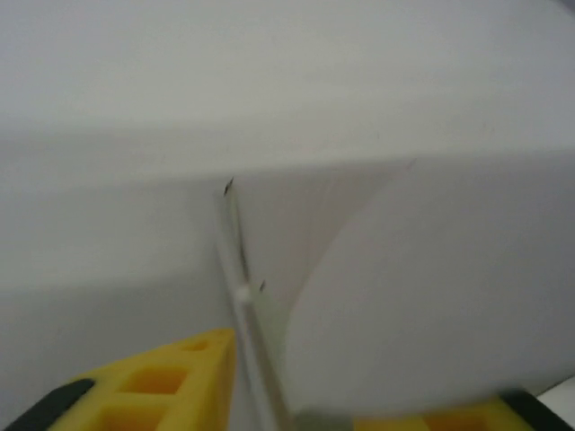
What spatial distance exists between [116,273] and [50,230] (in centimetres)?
3.6

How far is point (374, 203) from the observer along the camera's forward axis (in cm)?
21.0

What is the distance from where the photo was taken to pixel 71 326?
0.451ft

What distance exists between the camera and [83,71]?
212 millimetres

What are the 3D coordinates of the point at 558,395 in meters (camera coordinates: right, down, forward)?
(0.136, 0.089, 0.173)

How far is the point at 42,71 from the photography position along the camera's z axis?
8.02 inches

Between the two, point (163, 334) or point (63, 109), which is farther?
point (63, 109)

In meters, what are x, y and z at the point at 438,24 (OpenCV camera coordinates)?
(0.167, -0.207, 0.378)

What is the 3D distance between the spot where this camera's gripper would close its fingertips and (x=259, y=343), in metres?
0.061

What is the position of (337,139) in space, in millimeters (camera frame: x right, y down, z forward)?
(35, -51, 236)

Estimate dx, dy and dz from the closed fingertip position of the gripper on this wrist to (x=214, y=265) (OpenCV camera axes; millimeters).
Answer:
(-35, -11, 73)

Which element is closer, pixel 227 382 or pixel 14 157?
pixel 227 382

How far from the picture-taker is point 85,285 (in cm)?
14.7

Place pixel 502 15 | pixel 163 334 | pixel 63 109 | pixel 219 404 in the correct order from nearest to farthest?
1. pixel 219 404
2. pixel 163 334
3. pixel 63 109
4. pixel 502 15

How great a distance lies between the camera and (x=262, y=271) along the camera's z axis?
168 millimetres

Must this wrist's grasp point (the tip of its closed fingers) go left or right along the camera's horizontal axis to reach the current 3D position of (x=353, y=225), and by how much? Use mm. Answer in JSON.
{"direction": "right", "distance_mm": 37}

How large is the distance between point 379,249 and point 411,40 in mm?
253

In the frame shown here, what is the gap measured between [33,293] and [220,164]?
0.106 metres

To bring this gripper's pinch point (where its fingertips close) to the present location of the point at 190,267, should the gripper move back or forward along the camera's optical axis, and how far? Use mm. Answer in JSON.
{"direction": "forward", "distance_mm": 70}

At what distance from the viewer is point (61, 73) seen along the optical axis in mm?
206

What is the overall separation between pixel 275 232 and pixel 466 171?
15.7cm

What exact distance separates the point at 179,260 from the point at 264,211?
5.1cm

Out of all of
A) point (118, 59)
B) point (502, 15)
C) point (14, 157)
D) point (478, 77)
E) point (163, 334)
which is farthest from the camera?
point (502, 15)

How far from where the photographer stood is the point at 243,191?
0.629 ft

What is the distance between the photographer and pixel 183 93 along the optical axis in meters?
0.223

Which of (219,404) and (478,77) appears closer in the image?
(219,404)

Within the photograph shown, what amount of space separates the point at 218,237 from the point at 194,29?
179 millimetres
